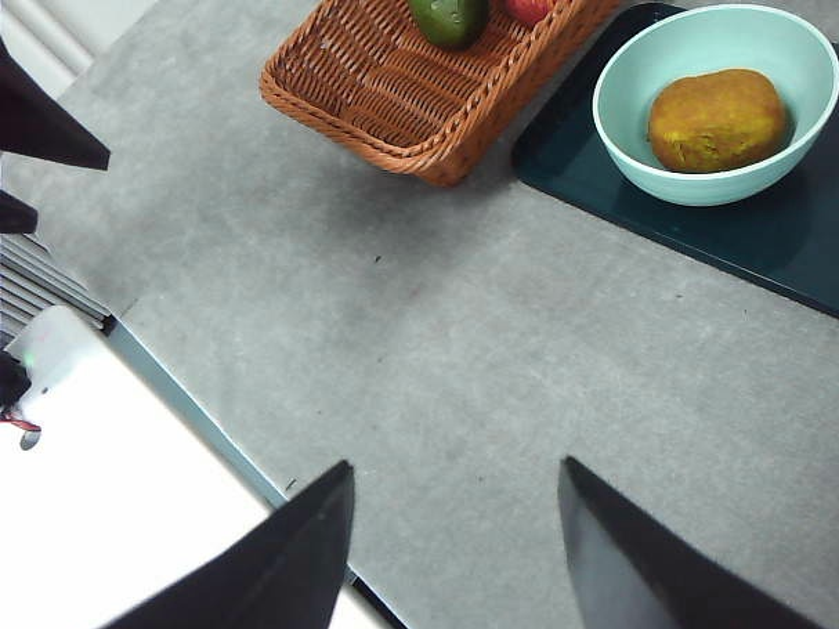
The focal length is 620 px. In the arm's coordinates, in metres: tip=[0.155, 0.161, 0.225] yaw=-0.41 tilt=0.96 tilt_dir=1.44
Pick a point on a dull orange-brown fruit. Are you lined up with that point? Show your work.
Dull orange-brown fruit: pixel (719, 120)
Spot straight below the gripper: (615, 609)
Error right in the picture ≈ 0.090 m
Error up in the picture ≈ 0.224 m
Picture right, in the arm's axes = (cos(yaw), sin(yaw)) = (cos(-0.41), sin(-0.41)) = (0.917, -0.399)
Picture up, in the arm's axes = (-sin(yaw), cos(yaw)) = (0.399, 0.917)
Move = error right × picture right + error up × picture up = 0.090 × (0.917, -0.399) + 0.224 × (0.399, 0.917) = (0.172, 0.169) m
Goal = tip + move = (0.155, 0.161) + (0.172, 0.169) = (0.327, 0.330) m
Length of the move = √(0.172² + 0.169²) = 0.241 m
Lined up (within 0.02 m)? 0.241 ≥ 0.02, so no
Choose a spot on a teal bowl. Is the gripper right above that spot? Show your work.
Teal bowl: pixel (705, 187)
Spot straight below the gripper: (615, 609)
Error right in the picture ≈ 0.076 m
Error up in the picture ≈ 0.184 m
Picture right, in the arm's axes = (cos(yaw), sin(yaw)) = (cos(-0.41), sin(-0.41)) = (0.917, -0.399)
Picture up, in the arm's axes = (-sin(yaw), cos(yaw)) = (0.399, 0.917)
Move = error right × picture right + error up × picture up = 0.076 × (0.917, -0.399) + 0.184 × (0.399, 0.917) = (0.143, 0.138) m
Goal = tip + move = (0.155, 0.161) + (0.143, 0.138) = (0.298, 0.299) m
Length of the move = √(0.143² + 0.138²) = 0.199 m
Lined up (within 0.02 m)? 0.199 ≥ 0.02, so no
